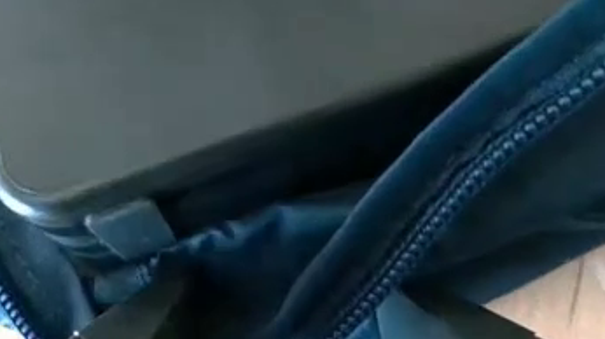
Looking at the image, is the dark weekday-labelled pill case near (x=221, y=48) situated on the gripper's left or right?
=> Left, I think.
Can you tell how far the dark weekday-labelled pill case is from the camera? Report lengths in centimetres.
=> I'd say 8.9 cm.
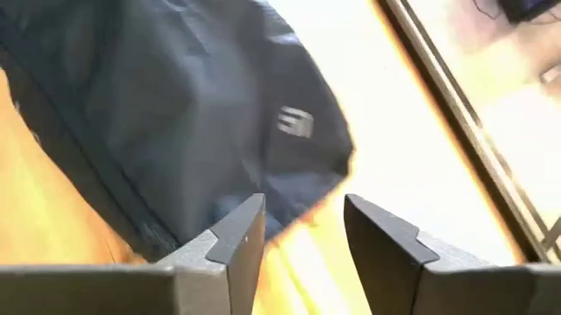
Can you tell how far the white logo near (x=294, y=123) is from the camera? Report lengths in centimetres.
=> I'd say 25.5 cm.
